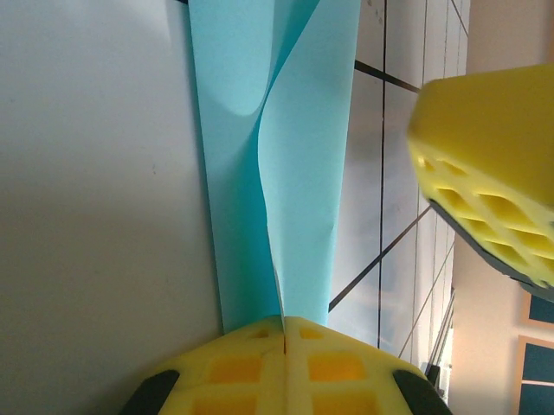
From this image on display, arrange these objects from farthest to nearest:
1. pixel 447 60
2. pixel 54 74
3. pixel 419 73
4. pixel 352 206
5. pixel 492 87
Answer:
pixel 447 60 → pixel 419 73 → pixel 352 206 → pixel 492 87 → pixel 54 74

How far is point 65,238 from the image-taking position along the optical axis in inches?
2.13

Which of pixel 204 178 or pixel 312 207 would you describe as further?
pixel 312 207

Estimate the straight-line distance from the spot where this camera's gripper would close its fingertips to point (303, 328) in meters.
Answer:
0.014

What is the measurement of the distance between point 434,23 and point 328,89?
239 millimetres

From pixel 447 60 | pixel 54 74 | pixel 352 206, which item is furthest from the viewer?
pixel 447 60

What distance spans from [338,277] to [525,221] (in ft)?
0.275

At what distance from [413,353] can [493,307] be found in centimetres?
35.9

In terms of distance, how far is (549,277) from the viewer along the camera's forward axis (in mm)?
90

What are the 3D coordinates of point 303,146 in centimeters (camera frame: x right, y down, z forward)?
(0.8, -1.8, 9.9)

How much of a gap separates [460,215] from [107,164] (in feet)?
0.300

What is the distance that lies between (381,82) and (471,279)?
0.533 metres

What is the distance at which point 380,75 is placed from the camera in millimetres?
176

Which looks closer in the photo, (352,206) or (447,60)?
(352,206)

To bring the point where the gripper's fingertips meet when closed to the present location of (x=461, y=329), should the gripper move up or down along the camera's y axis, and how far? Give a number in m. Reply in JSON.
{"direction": "down", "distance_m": 0.183}

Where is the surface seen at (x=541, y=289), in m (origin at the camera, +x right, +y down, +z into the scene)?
(0.079, 0.024, 0.101)

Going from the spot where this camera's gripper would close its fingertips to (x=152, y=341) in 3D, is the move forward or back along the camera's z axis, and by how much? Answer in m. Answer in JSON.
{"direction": "back", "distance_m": 0.024}

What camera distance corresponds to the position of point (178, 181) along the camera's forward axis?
7.2 cm

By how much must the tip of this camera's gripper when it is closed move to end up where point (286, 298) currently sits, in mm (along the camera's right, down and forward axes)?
(2, -7, 9)

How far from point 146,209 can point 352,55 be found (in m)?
0.087

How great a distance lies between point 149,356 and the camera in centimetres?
6.9

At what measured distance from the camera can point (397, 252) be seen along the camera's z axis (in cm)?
23.5

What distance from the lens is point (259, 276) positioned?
0.093 m

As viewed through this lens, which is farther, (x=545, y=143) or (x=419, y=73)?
(x=419, y=73)

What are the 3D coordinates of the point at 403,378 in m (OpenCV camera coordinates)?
(0.023, 0.031, 0.061)

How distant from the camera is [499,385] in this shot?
1.967 feet

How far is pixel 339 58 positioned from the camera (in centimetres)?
10.7
